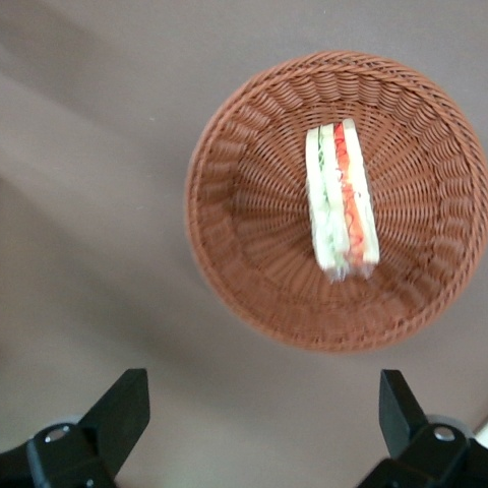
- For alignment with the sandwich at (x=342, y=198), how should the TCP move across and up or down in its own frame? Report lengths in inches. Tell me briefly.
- It's 2.0 inches right and 2.6 inches up.
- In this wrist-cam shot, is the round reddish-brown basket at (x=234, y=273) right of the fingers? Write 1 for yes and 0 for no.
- 0
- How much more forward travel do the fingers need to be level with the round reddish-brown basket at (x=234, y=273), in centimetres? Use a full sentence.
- In the gripper's forward direction, the gap from the tips to the round reddish-brown basket at (x=234, y=273) measures 27.0 centimetres.
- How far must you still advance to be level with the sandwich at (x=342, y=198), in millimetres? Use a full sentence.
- The fingertips would draw level with the sandwich at (x=342, y=198) after a forward move of 182 millimetres.
